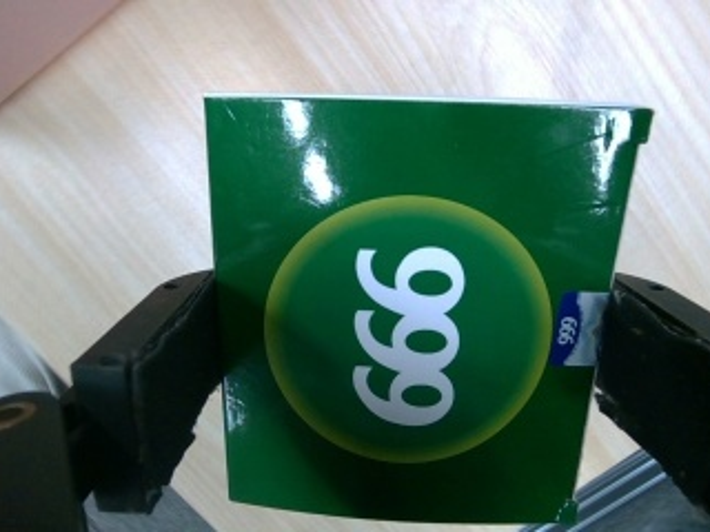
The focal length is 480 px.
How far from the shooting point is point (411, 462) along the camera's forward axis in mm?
95

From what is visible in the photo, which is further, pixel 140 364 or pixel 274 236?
pixel 274 236

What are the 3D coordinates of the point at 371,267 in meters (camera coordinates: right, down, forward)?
(0.003, 0.000, 0.084)

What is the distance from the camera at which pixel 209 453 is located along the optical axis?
246 millimetres

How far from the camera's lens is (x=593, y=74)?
0.677 feet

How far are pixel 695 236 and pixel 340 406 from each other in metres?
0.212

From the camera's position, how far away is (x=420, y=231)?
3.23 inches

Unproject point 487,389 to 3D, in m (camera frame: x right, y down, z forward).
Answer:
(0.025, 0.023, 0.089)

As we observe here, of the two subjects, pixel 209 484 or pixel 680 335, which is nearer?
pixel 680 335

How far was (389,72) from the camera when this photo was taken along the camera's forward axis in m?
0.206

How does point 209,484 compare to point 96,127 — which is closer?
point 96,127

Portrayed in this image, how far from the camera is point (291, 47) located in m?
0.204

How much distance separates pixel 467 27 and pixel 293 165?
15.9 centimetres

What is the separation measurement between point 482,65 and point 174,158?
141 millimetres

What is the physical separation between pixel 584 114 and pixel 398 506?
0.268ft

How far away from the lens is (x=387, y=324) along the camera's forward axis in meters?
0.087

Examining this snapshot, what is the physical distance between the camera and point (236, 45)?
204 mm

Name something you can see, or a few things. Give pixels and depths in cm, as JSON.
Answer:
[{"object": "carton", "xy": [413, 309], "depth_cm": 8.6}]
